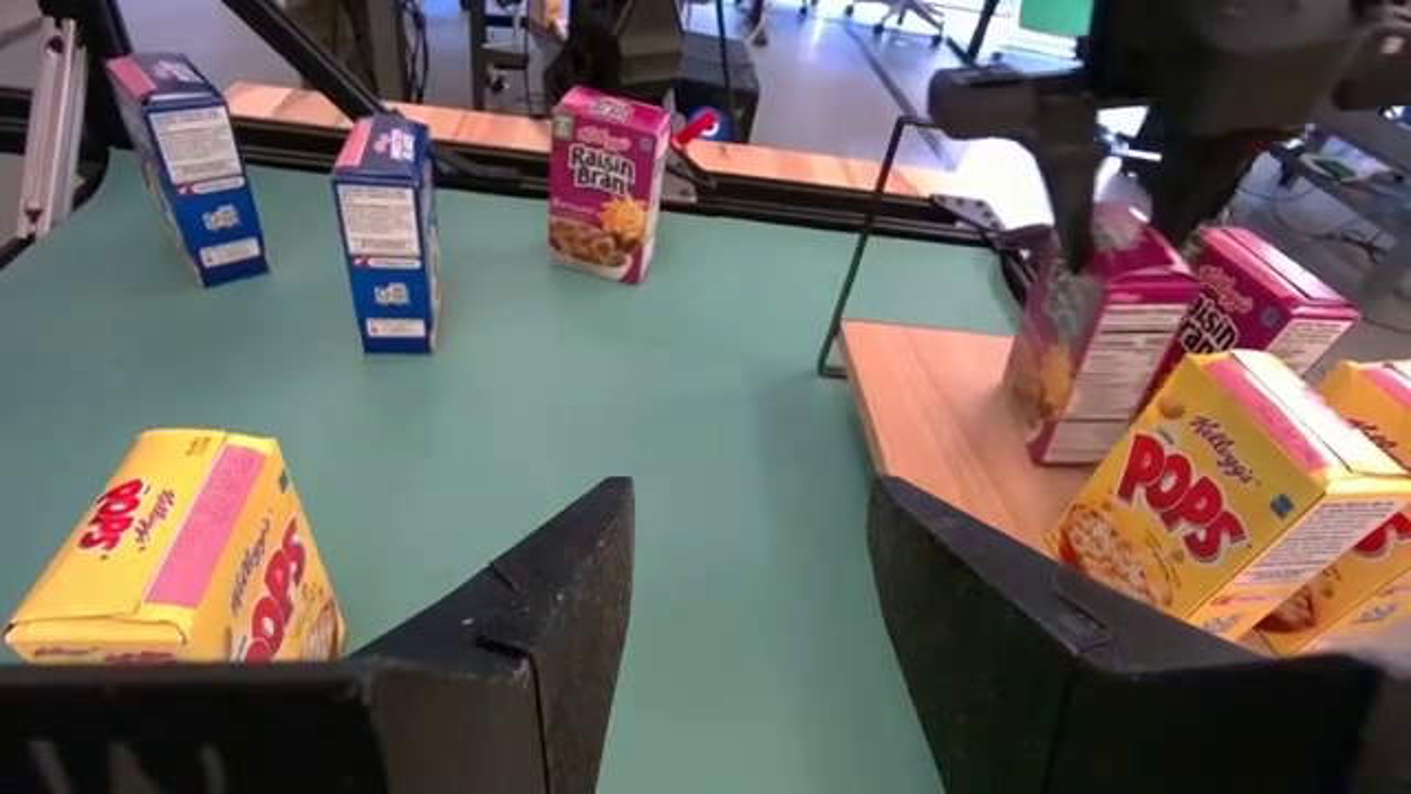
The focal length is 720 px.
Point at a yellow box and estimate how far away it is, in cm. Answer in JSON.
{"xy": [1242, 486], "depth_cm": 25.6}
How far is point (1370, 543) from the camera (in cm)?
26.6
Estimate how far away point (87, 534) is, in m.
0.192
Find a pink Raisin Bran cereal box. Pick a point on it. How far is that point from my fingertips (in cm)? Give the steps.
Where the fingertips would meet: pixel (773, 515), depth ≈ 10.9 cm
Pink Raisin Bran cereal box: pixel (609, 131), depth ≈ 47.6 cm
Ahead = object depth − fingertip depth = 47.6 − 10.9 = 36.7 cm
Right of the fingertips ≈ -7.3 cm
Down from the fingertips ≈ -19.2 cm
Straight-line distance = √(ahead² + right² + down²) = √(36.7² + (-7.3)² + (-19.2)²) = 42.1 cm
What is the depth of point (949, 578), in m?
0.079
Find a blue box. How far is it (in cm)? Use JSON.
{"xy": [173, 111], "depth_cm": 40.2}
